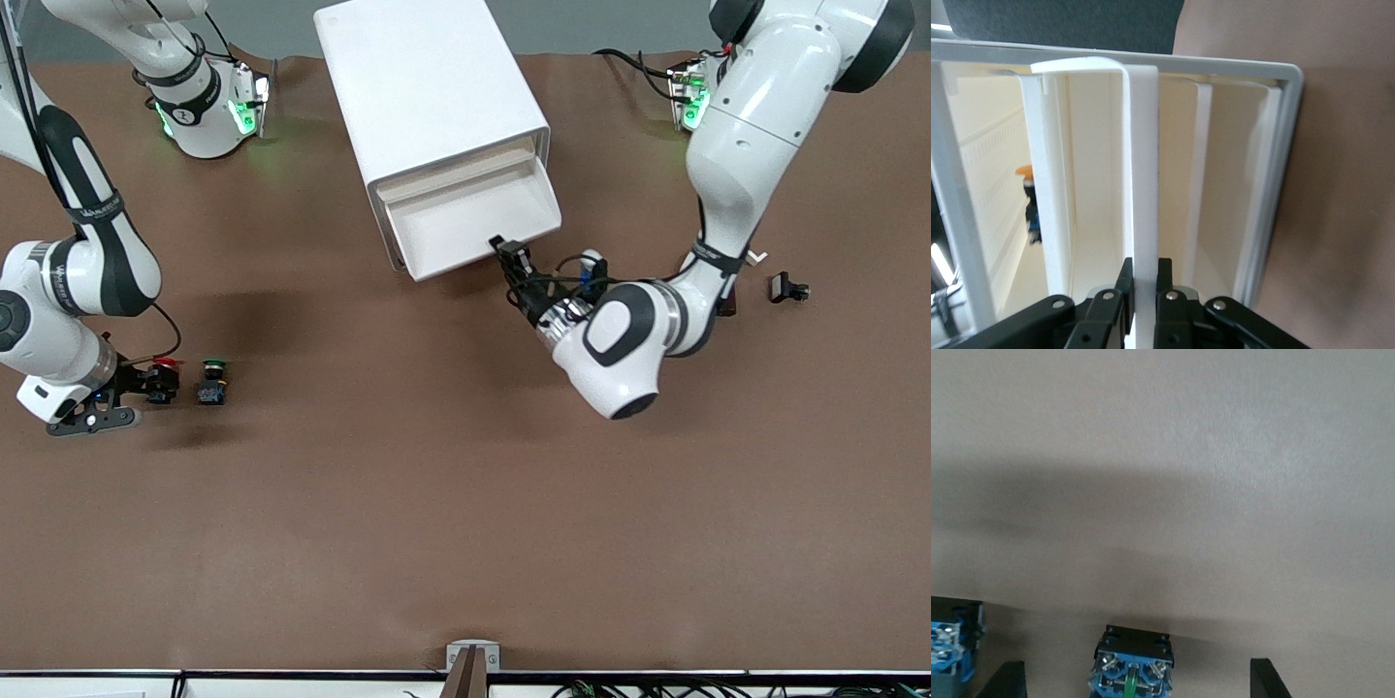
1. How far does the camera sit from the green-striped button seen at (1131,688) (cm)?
16.9 cm
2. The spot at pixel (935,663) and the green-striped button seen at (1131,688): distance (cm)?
8.5 cm
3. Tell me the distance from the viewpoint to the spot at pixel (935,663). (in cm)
16.2 cm
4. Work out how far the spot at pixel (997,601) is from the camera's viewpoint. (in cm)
18.9 cm
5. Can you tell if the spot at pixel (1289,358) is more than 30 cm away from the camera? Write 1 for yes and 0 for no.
0
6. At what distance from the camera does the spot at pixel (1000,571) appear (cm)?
18.7 cm
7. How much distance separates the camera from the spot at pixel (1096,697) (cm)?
17.2 cm
